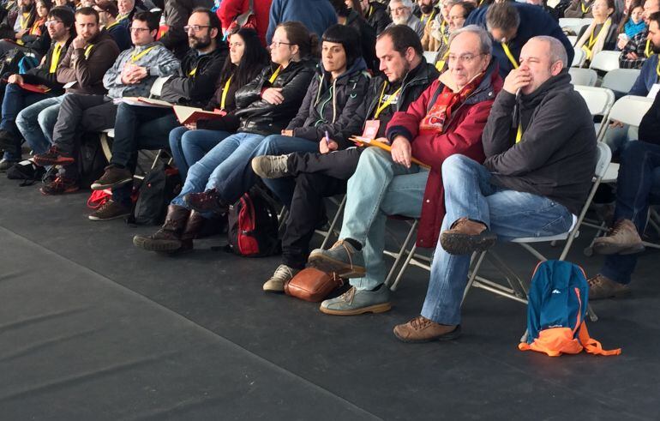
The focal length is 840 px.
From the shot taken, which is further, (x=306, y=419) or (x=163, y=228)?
(x=163, y=228)

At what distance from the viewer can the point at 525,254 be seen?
4.51 m

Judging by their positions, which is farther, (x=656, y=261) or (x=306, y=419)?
(x=656, y=261)

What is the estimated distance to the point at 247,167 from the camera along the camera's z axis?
4457 mm

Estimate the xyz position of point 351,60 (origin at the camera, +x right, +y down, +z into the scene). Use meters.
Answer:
(0.12, -0.80, 4.52)

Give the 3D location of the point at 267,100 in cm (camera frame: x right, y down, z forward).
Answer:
(-36, -63, 486)

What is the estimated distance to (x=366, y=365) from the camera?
313 centimetres

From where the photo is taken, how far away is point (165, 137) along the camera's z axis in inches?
221

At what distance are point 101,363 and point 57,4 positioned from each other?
21.6 feet

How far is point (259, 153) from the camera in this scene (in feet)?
14.4

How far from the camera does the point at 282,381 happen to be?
297cm

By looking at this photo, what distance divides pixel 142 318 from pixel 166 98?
236 cm

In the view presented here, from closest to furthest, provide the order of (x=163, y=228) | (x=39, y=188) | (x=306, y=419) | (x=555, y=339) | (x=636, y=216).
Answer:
(x=306, y=419) < (x=555, y=339) < (x=636, y=216) < (x=163, y=228) < (x=39, y=188)

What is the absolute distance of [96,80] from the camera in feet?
20.4

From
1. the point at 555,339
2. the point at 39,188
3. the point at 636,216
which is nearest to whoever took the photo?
the point at 555,339

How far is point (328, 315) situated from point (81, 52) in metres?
3.59

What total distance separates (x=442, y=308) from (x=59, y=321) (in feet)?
5.24

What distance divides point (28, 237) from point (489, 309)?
2.74 metres

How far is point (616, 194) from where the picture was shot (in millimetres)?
3906

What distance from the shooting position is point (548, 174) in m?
3.38

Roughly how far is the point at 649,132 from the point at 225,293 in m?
2.14

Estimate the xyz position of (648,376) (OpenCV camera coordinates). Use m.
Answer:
(1.14, 0.59, 3.01)

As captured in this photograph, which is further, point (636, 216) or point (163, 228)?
point (163, 228)
